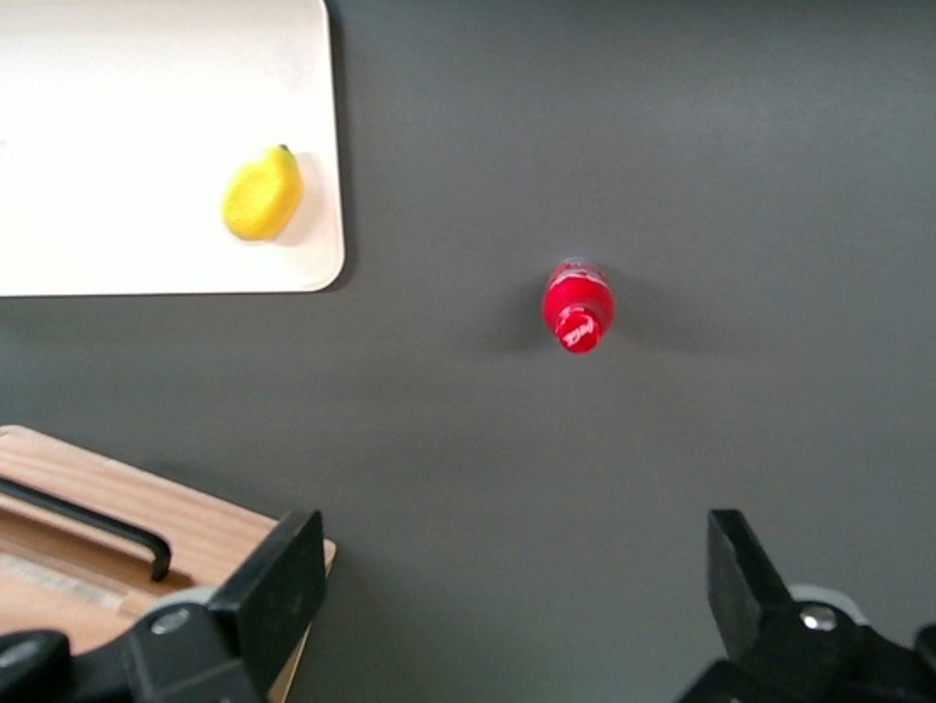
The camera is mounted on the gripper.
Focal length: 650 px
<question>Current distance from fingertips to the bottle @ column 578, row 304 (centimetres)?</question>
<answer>26.8</answer>
